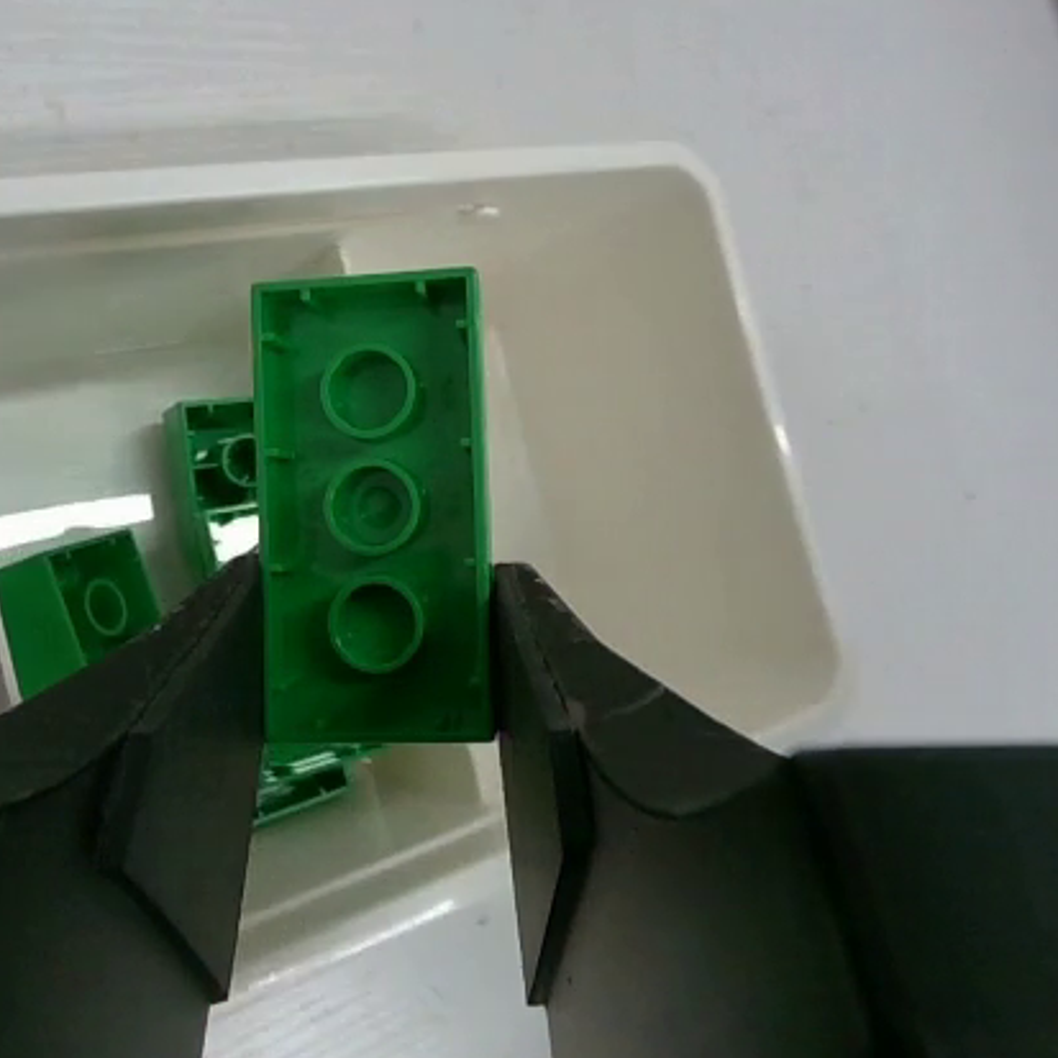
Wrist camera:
Question: How long is the green brick at pixel [367, 357] in actual size?
Answer: ~6.3 centimeters.

Question: Give me the range from the camera to the green lego at pixel [208, 431].
Answer: ~24.3 centimeters.

Question: For my lab report, what is the width of the green brick at pixel [367, 357]?
Answer: ~3.1 centimeters.

